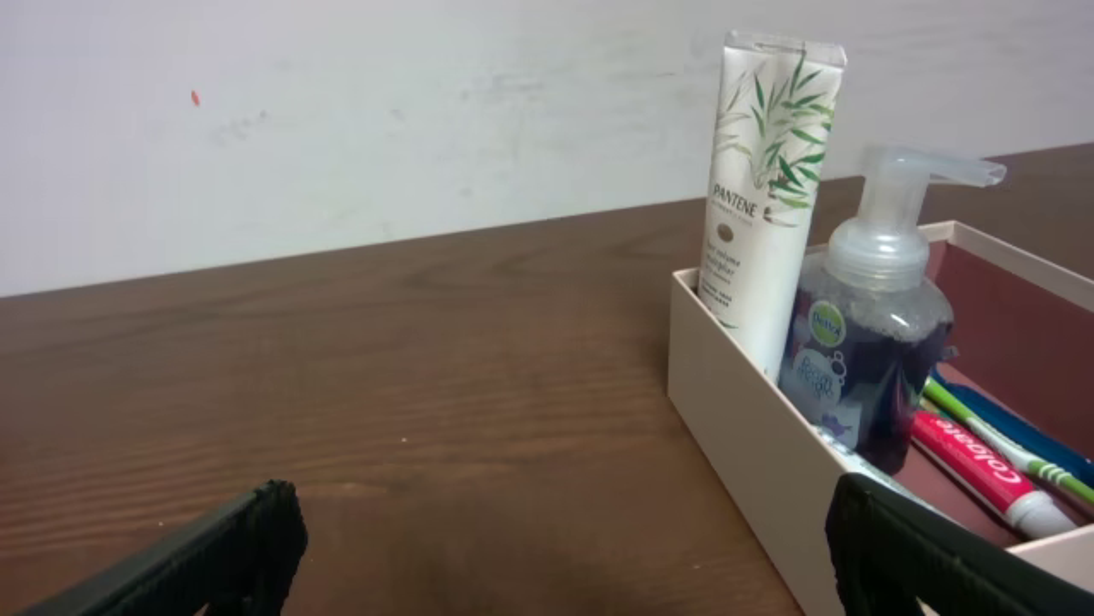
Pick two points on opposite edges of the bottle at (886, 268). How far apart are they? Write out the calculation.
True size ≈ 14.2 cm
Endpoints: (830, 430), (926, 153)
Apparent size = √((926 - 830)² + (430 - 153)²) = 293 px
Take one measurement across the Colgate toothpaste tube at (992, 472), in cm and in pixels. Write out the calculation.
True size ≈ 2.3 cm
Endpoints: (974, 496), (1004, 459)
Apparent size = √((1004 - 974)² + (496 - 459)²) = 48 px
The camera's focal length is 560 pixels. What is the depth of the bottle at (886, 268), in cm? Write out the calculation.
Depth = focal length × true size / apparent size = 560 × 14.2 / 293 = 27.1 cm
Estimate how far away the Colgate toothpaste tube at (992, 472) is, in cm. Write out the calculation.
Depth = focal length × true size / apparent size = 560 × 2.3 / 48 = 26.8 cm
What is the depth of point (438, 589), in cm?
26.3
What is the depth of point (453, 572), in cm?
26.9
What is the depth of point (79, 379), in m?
0.43
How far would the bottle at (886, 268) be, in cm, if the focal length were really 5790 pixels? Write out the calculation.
Depth = focal length × true size / apparent size = 5790 × 14.2 / 293 = 280.6 cm
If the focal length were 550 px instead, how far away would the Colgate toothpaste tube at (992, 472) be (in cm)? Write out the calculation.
Depth = focal length × true size / apparent size = 550 × 2.3 / 48 = 26.4 cm
